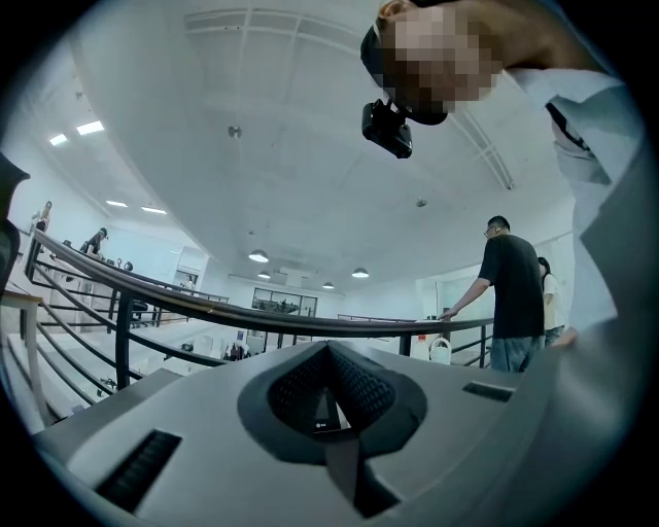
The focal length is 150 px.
how far away is the railing at (207, 309) from the camera in this shot
(A) 48 cm
(B) 104 cm
A
Has the spot at (221, 237) got more than 200 cm of space between it and the camera?
(A) No
(B) Yes
B
For this image, determine the depth of the spot at (191, 297).
(A) 47 cm
(B) 32 cm
(C) 22 cm
(D) 70 cm
A
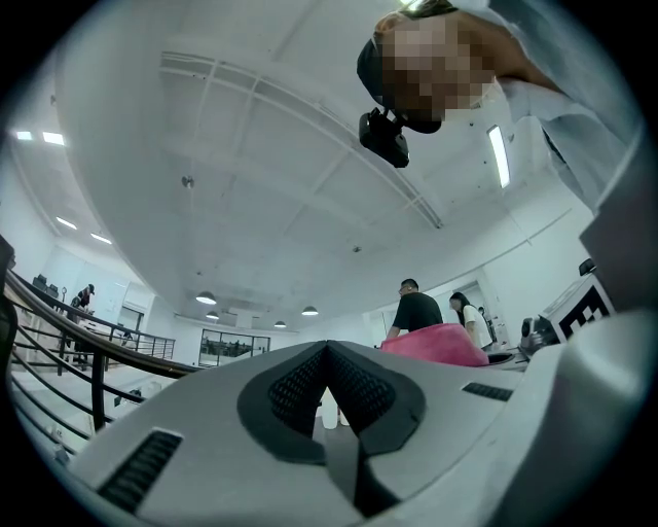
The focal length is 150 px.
how far away is the cloth at (437, 345) from the camera in this shot
(A) 5 cm
(B) 15 cm
(C) 9 cm
B
Has the spot at (373, 275) got more than 800 cm of space between it and the camera?
(A) Yes
(B) No
B
For this image, determine the depth of the spot at (259, 164).
(A) 102 cm
(B) 211 cm
(C) 71 cm
(D) 147 cm
B
